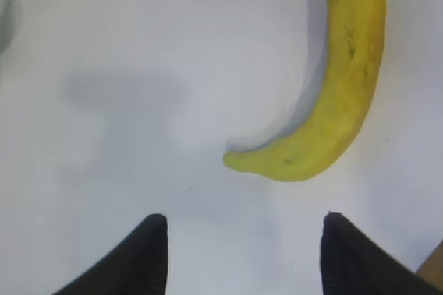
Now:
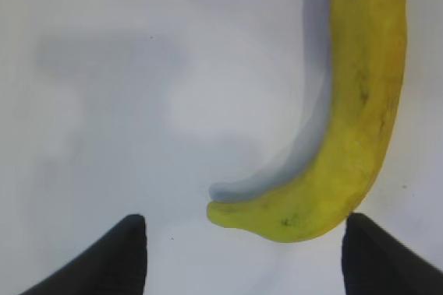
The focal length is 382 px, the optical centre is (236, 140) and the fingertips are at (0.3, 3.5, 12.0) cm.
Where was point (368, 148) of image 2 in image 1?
[354, 95]
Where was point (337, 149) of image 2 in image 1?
[330, 97]
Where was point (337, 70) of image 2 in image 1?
[331, 33]
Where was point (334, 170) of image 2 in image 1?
[328, 115]
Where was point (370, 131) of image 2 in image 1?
[356, 81]
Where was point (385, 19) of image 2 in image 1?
out of view
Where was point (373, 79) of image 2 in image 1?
[358, 37]
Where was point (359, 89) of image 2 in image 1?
[347, 45]
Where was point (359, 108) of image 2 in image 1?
[347, 61]
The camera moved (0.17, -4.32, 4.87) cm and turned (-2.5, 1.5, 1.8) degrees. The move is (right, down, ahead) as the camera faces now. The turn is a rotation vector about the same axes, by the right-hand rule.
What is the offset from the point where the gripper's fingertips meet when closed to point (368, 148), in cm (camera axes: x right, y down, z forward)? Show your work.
Match in image 1: (354, 95)
Lens distortion: small
Without the rotation = (354, 95) rotated by (2.5, -1.5, -1.8) degrees = (342, 75)
Parallax in y = 75 - 148 = -73 px
Pixels from centre = 75 - 140 = -65 px
Depth = (focal length × move down - pixels from centre × move ahead) / parallax = (382 × (-4.32) - (-65) × 4.87) / (-73) = (-1650.24 - (-316.55)) / (-73) = -1333.69 / (-73) = 18.3 cm
Right of the camera = (x - centre x) × depth / focal length = (368 - 236) × 18.3 / 382 = 6.3 cm
Down from the camera = (y - centre y) × depth / focal length = (148 - 140) × 18.3 / 382 = 0.4 cm
Offset = (right, down, depth) - fingertips = (6.3, 0.4, 18.3) - (0.3, 3.5, 12.0) = (6.0, -3.1, 6.3) cm
Would closing now pinch that exact spot? no
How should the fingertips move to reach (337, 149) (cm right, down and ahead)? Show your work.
Match in image 1: (330, 97)
Lens distortion: small
Without the rotation = (330, 97) rotated by (2.5, -1.5, -1.8) degrees = (318, 78)
Parallax in y = 78 - 149 = -71 px
Pixels from centre = 78 - 140 = -62 px
Depth = (focal length × move down - pixels from centre × move ahead) / parallax = (382 × (-4.32) - (-62) × 4.87) / (-71) = (-1650.24 - (-301.94)) / (-71) = -1348.3 / (-71) = 19.0 cm
Right of the camera = (x - centre x) × depth / focal length = (337 - 236) × 19.0 / 382 = 5.0 cm
Down from the camera = (y - centre y) × depth / focal length = (149 - 140) × 19.0 / 382 = 0.4 cm
Offset = (right, down, depth) - fingertips = (5.0, 0.4, 19.0) - (0.3, 3.5, 12.0) = (4.7, -3.1, 7.0) cm
Would closing now pinch that exact spot? no
